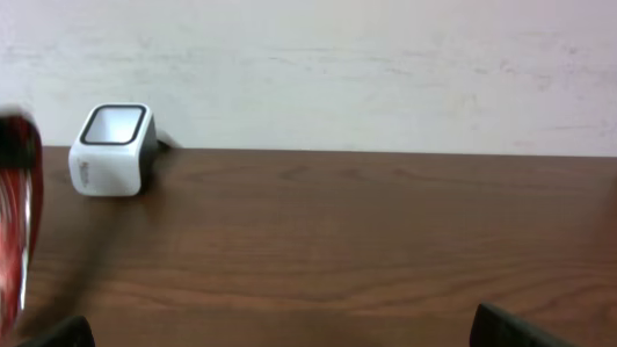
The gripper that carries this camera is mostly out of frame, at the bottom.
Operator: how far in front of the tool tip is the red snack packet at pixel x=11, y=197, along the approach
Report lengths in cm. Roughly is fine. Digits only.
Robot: 16
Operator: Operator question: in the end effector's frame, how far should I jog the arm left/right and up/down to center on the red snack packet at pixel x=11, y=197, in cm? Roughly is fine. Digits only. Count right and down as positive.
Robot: -18, 3
